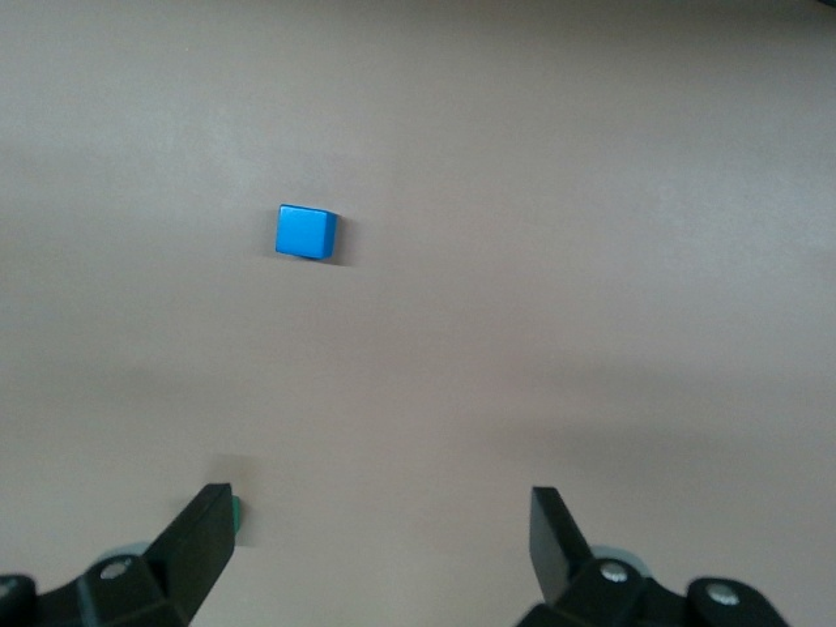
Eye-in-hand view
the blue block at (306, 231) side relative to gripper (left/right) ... left
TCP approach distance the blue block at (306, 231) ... 15 in
